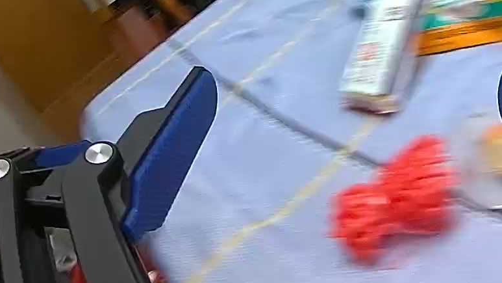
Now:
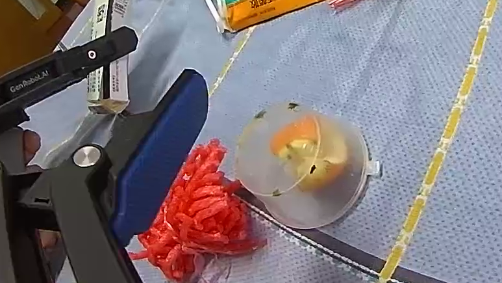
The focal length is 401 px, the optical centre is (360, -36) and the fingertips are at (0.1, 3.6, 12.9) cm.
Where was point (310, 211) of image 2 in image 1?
[500, 194]
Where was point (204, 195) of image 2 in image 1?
[430, 174]
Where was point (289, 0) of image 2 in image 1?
[468, 37]
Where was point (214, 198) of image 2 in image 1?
[434, 178]
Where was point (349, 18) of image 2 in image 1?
out of view
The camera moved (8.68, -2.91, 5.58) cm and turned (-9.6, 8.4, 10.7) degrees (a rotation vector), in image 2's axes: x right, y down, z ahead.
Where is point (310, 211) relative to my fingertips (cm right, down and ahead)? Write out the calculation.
In image 1: (500, 194)
Lens distortion: too large to triangulate
Depth ~ 13.6 cm
Right of the camera ~ -2.0 cm
Down from the camera ~ 9.8 cm
From the fingertips = (right, down, depth) - fingertips = (-2.0, 9.8, 13.6) - (0.1, 3.6, 12.9) = (-2.1, 6.2, 0.7) cm
Would closing now pinch that exact spot? no
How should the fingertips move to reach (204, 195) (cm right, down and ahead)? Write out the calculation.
In image 1: (430, 174)
Lens distortion: too large to triangulate
Depth ~ 14.0 cm
Right of the camera ~ -6.6 cm
Down from the camera ~ 9.8 cm
From the fingertips = (right, down, depth) - fingertips = (-6.6, 9.8, 14.0) - (0.1, 3.6, 12.9) = (-6.7, 6.2, 1.1) cm
Would closing now pinch that exact spot? no
